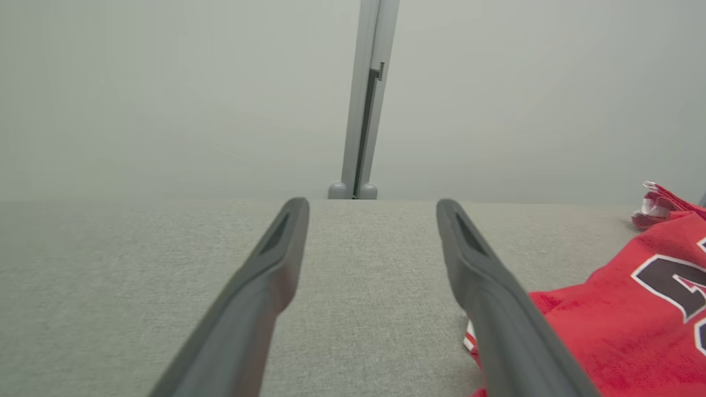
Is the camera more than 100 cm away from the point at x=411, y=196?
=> no
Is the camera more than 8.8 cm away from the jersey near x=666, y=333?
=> yes
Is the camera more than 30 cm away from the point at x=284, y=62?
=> yes
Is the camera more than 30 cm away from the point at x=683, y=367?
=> no
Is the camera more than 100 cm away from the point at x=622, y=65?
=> no
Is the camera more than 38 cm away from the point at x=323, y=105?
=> yes
